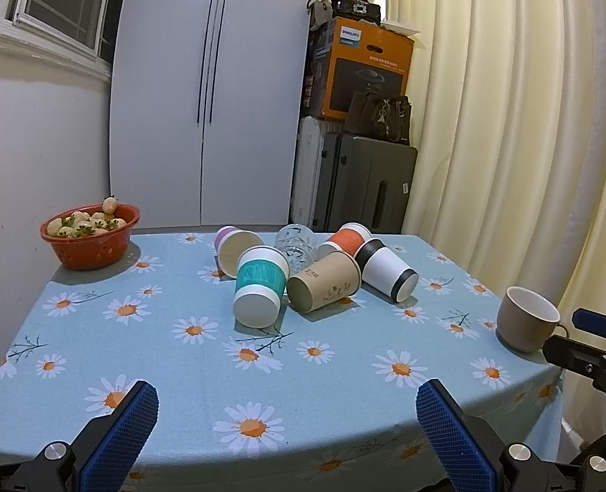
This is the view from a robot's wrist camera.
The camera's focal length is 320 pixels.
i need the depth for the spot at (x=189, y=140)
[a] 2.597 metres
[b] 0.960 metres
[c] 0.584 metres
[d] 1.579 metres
d

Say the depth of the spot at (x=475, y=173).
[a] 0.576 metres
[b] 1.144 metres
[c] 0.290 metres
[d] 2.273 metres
b

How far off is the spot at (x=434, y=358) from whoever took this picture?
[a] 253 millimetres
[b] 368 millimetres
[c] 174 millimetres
b

